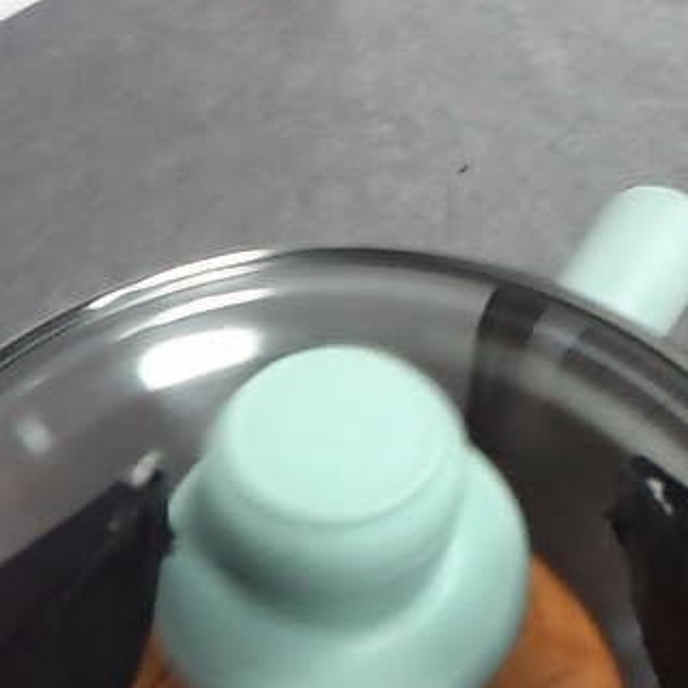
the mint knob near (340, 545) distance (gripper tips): 0.019 m
